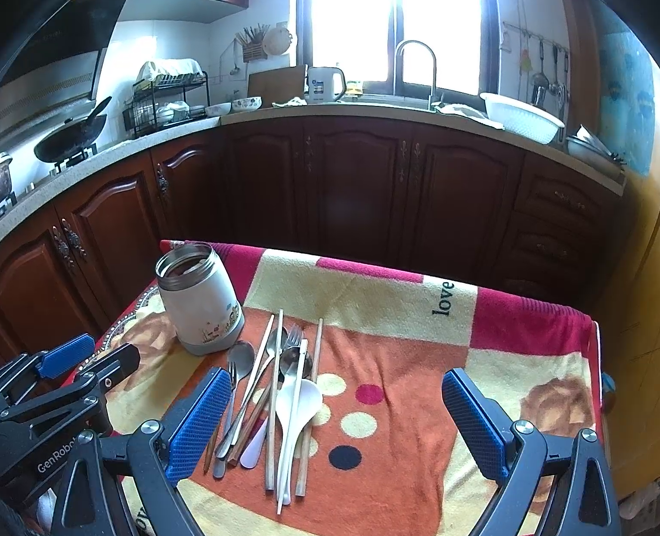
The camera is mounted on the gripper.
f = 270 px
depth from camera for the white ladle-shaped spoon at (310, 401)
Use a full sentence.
The white ladle-shaped spoon at (310, 401) lies at roughly 26.2 centimeters from the camera.
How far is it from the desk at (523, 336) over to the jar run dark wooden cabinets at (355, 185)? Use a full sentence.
In the real scene, the desk at (523, 336) and the jar run dark wooden cabinets at (355, 185) are separated by 83.2 centimeters, point to point.
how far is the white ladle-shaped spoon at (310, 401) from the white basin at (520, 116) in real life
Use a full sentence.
The segment joining the white basin at (520, 116) and the white ladle-shaped spoon at (310, 401) has a length of 108.9 centimeters.
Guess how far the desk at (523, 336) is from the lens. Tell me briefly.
The depth of the desk at (523, 336) is 30.4 centimeters.
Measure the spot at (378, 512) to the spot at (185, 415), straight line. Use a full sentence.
A straight line from the spot at (378, 512) to the spot at (185, 415) would be 22.5 centimeters long.
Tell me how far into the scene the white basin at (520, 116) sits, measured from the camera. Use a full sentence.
The white basin at (520, 116) has a depth from the camera of 66.9 centimeters.
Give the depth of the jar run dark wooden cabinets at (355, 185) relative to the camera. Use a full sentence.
In this image, the depth of the jar run dark wooden cabinets at (355, 185) is roughly 100.1 centimeters.
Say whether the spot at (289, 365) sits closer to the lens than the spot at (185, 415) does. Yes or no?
no
